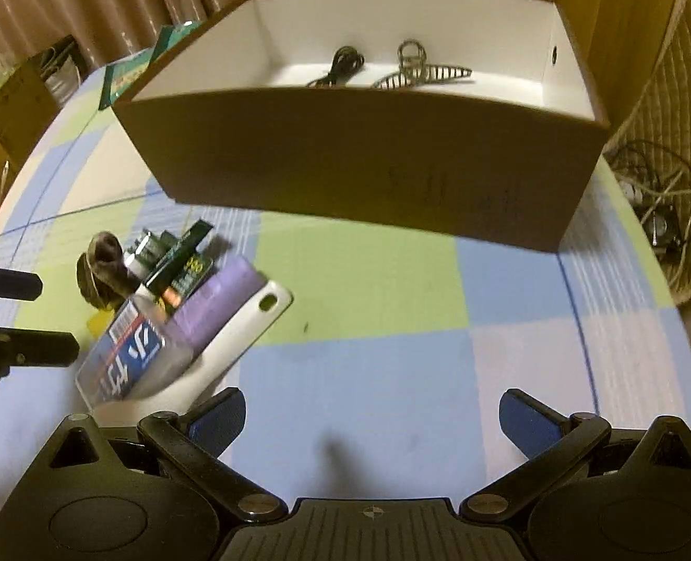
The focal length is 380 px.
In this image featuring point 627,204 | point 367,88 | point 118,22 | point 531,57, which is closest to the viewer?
point 367,88

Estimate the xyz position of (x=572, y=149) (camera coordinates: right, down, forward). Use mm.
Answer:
(108, -65, 159)

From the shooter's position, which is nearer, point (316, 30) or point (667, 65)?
point (316, 30)

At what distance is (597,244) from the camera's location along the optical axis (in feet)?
0.76

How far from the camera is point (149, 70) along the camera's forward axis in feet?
0.82

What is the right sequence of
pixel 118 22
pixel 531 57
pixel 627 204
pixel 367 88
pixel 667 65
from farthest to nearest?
pixel 118 22
pixel 667 65
pixel 531 57
pixel 627 204
pixel 367 88

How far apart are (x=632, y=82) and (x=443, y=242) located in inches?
29.15

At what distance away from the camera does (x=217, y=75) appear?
0.33 m

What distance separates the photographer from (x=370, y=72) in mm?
367

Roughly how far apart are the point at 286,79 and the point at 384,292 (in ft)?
0.95

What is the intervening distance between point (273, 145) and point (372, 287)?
106mm

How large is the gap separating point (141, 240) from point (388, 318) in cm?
19.0

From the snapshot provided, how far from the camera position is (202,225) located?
26.8 centimetres

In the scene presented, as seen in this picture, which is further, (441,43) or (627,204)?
(441,43)

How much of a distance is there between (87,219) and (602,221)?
461 mm

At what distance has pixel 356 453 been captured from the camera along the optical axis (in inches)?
7.46

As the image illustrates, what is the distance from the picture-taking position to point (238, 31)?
332mm

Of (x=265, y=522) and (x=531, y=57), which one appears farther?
(x=531, y=57)

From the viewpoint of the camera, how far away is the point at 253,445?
200 mm

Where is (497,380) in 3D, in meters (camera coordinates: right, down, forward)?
(0.082, 0.054, 0.197)

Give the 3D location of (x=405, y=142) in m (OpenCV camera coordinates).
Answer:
(0.030, -0.072, 0.195)

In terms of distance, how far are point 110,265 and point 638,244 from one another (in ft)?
1.23

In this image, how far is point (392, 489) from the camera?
176 mm
